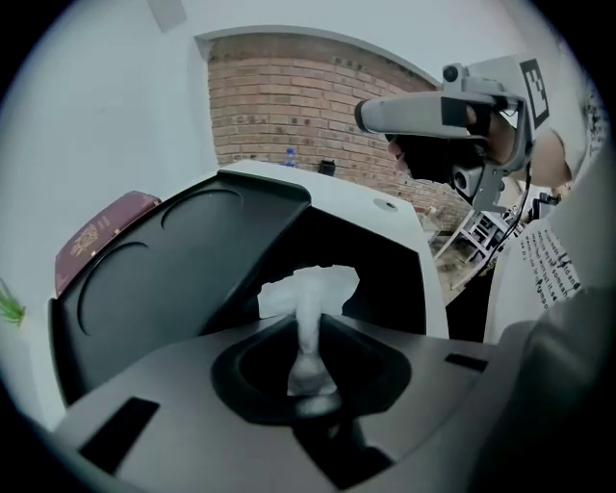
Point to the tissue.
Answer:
(308, 290)

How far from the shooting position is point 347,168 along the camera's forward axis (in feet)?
3.689

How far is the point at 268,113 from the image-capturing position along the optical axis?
0.756m

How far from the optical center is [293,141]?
3.023 feet

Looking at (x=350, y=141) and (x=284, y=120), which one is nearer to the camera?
(x=284, y=120)

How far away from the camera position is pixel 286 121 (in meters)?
0.818

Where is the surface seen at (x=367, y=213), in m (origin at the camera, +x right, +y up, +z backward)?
(0.149, 0.079, -0.350)

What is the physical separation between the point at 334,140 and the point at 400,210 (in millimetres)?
880

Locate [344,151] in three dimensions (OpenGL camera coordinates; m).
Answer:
(0.280, 0.730, -1.013)

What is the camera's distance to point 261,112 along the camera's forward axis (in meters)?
0.744

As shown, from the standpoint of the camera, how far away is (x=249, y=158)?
962mm

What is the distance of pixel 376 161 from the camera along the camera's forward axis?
1089 millimetres

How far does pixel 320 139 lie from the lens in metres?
0.933

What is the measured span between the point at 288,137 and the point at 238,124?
36.5cm

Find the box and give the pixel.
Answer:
(385, 280)

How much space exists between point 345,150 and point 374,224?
984 millimetres

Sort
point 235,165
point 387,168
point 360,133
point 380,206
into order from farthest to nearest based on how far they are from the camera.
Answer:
point 387,168, point 360,133, point 235,165, point 380,206

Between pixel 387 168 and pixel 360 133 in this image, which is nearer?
pixel 360 133

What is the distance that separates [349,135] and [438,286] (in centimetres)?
114.9
